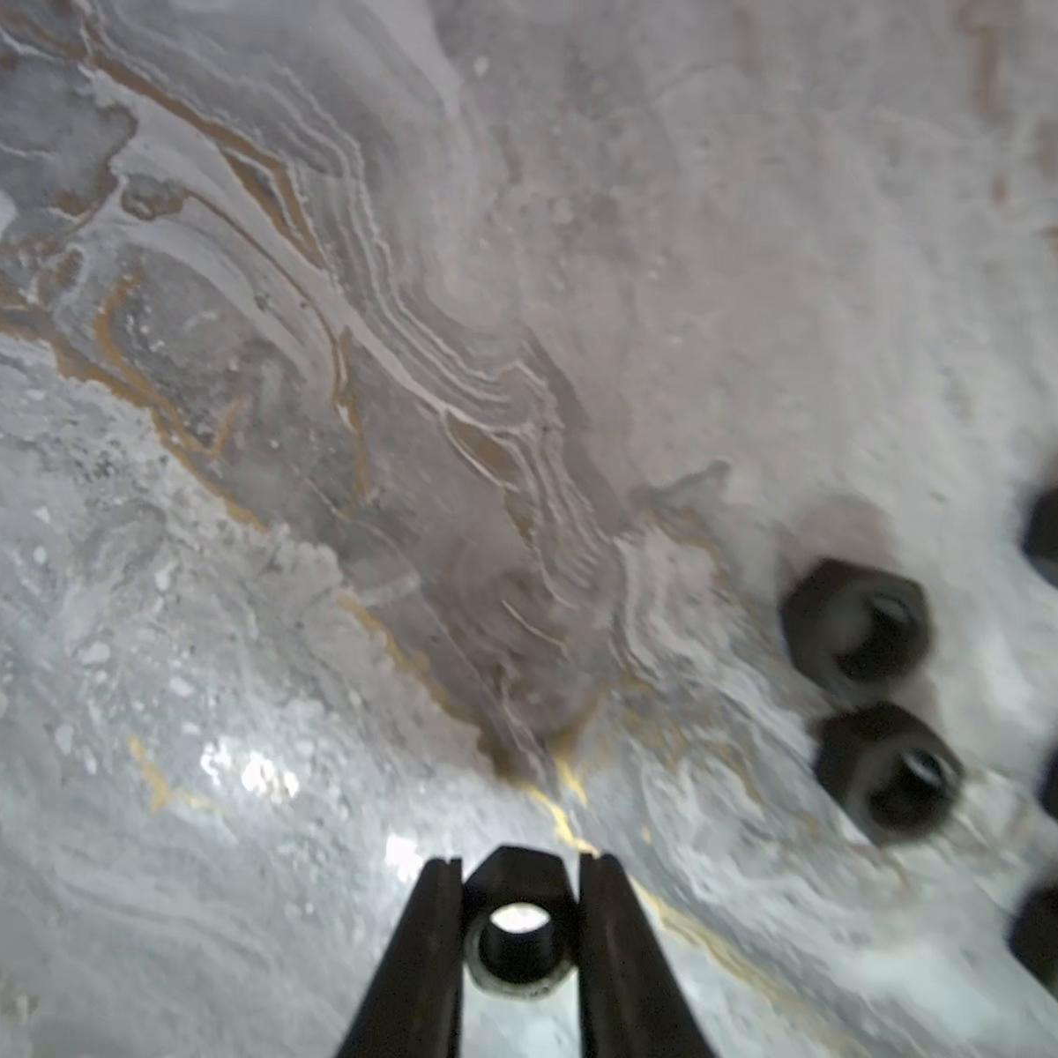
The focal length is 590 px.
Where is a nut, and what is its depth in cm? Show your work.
Location: (890, 769)
Opposite edges: (845, 811), (927, 728)
Size in the image = √((927 - 845)² + (811 - 728)²) = 117 px
Real size ≈ 1.9 cm
Distance from the camera = focal length × real size / size in the image = 590 × 1.9 / 117 = 9.6 cm
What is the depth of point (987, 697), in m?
0.11
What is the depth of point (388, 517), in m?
0.10
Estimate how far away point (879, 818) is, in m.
0.10
